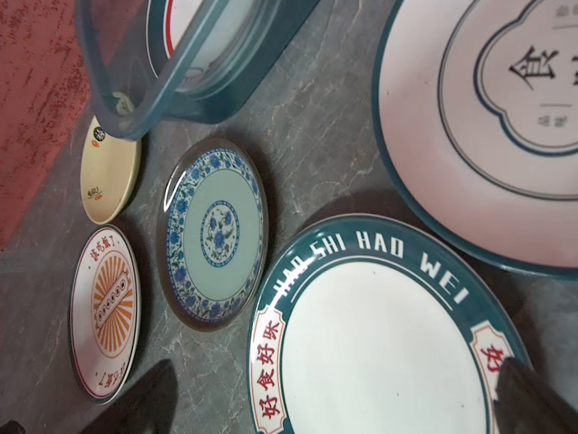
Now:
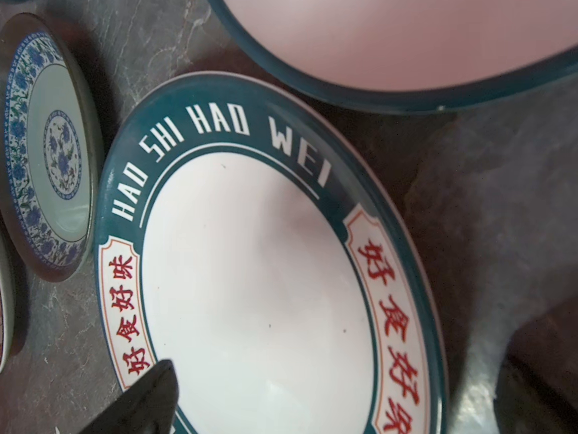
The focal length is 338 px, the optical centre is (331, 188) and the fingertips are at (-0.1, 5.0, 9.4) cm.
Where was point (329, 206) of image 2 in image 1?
[460, 316]
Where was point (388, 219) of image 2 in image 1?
[510, 334]
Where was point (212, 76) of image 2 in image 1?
[386, 220]
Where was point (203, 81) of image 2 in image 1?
[376, 220]
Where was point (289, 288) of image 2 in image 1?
[419, 368]
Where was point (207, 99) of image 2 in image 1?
[375, 231]
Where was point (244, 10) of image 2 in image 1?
[416, 190]
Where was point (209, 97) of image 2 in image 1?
[377, 230]
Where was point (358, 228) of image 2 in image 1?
[483, 335]
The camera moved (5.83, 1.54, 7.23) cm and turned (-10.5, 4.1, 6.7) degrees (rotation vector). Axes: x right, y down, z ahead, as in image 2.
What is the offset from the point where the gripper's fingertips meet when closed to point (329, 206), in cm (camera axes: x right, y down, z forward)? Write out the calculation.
In image 1: (460, 316)
Lens distortion: small
Without the rotation = (460, 316) rotated by (10.5, -4.1, -6.7) degrees = (437, 234)
Shift in x = 437 - 329 = 108 px
Pixels from centre = 437 - 331 = 106 px
Depth = (focal length * move right - pixels from centre * move ahead) / shift = (338 * 5.83 - 106 * 7.23) / 108 = (1970.54 - 766.38) / 108 = 1204.16 / 108 = 11.1 cm
Right of the camera = (x - centre x) * depth / focal length = (329 - 331) * 11.1 / 338 = -0.1 cm
Down from the camera = (y - centre y) * depth / focal length = (206 - 188) * 11.1 / 338 = 0.6 cm
Offset = (right, down, depth) - fingertips = (-0.1, 0.6, 11.1) - (-0.1, 5.0, 9.4) = (0.0, -4.4, 1.7) cm
Between the fingers? no
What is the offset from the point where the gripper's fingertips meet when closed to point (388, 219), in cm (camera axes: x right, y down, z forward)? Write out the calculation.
In image 1: (510, 334)
Lens distortion: small
Without the rotation = (510, 334) rotated by (10.5, -4.1, -6.7) degrees = (483, 243)
Shift in x = 483 - 388 = 95 px
Pixels from centre = 483 - 331 = 152 px
Depth = (focal length * move right - pixels from centre * move ahead) / shift = (338 * 5.83 - 152 * 7.23) / 95 = (1970.54 - 1098.96) / 95 = 871.58 / 95 = 9.2 cm
Right of the camera = (x - centre x) * depth / focal length = (388 - 331) * 9.2 / 338 = 1.6 cm
Down from the camera = (y - centre y) * depth / focal length = (219 - 188) * 9.2 / 338 = 0.8 cm
Offset = (right, down, depth) - fingertips = (1.6, 0.8, 9.2) - (-0.1, 5.0, 9.4) = (1.7, -4.2, -0.2) cm
Between the fingers? no
